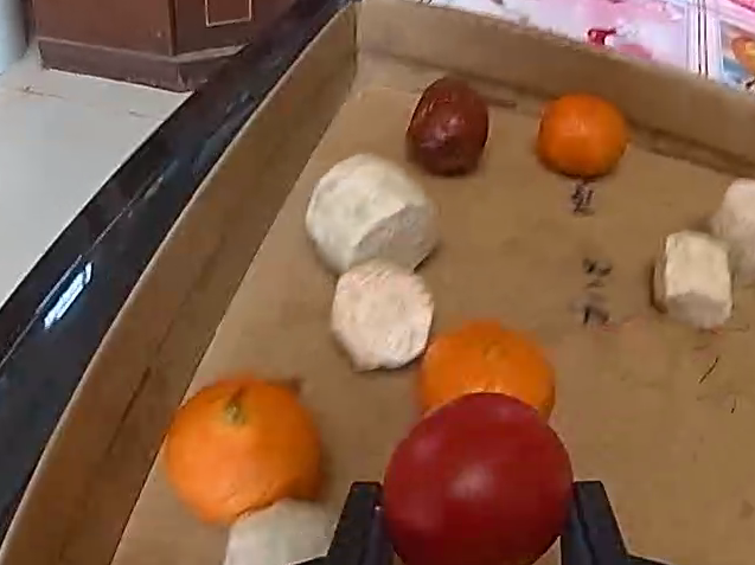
Q: Does the red tomato at (478, 485) span more than 0.05 m in width? Write 1 for yes and 0 for no.
A: 0
Q: quick one: in the image, would the red tomato at (478, 485) go down or up to get to the pale chunk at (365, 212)?
A: Up
Q: What is the depth of the pale chunk relative to the red tomato at (478, 485), as seen from the camera: closer or farther?
A: Farther
